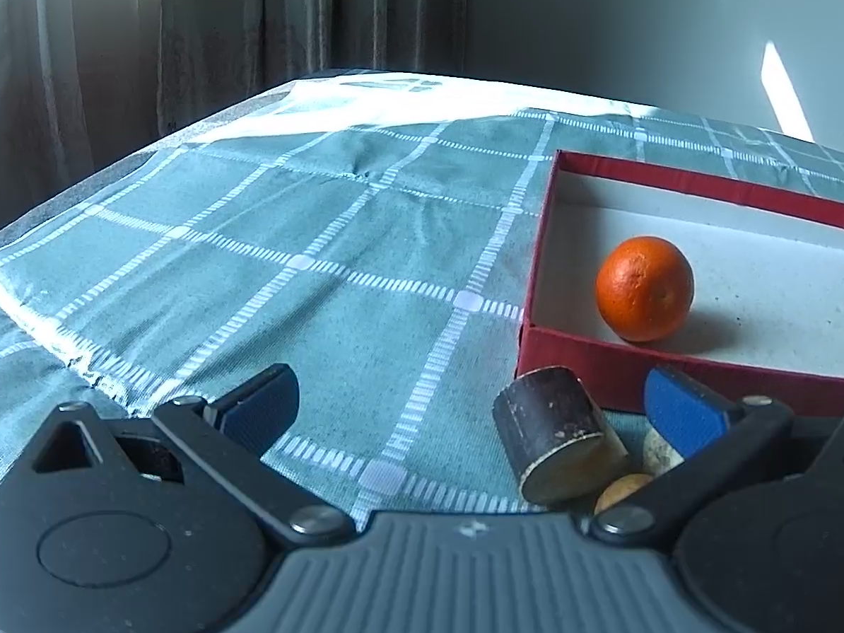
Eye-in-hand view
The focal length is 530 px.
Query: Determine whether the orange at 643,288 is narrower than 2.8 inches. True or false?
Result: true
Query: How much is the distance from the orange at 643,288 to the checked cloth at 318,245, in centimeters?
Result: approx 17.0 centimeters
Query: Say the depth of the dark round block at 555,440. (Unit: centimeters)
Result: I'd say 14.1 centimeters.
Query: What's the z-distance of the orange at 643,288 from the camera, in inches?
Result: I'd estimate 8.1 inches.
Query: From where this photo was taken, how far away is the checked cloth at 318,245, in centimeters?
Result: About 27.8 centimeters from the camera.
